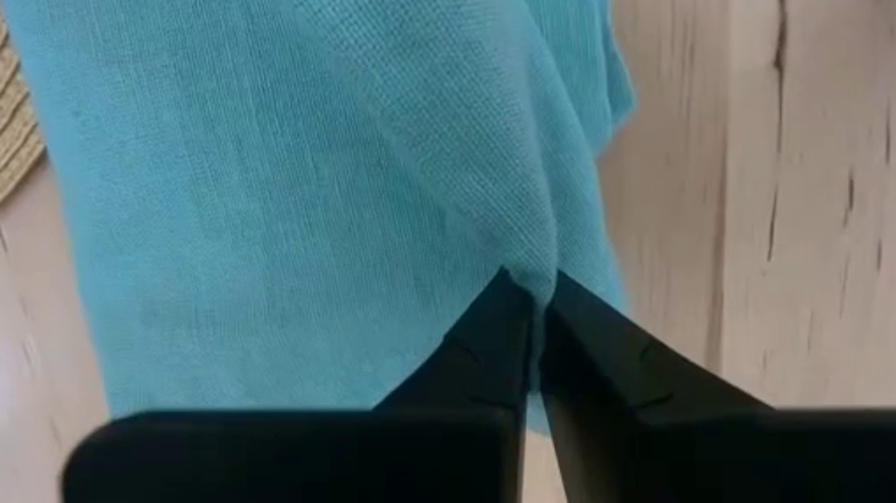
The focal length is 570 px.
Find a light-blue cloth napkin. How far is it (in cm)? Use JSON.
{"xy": [315, 43], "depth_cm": 12.0}
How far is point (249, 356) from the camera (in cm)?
13.9
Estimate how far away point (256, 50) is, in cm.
12.3
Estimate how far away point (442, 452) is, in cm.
3.4
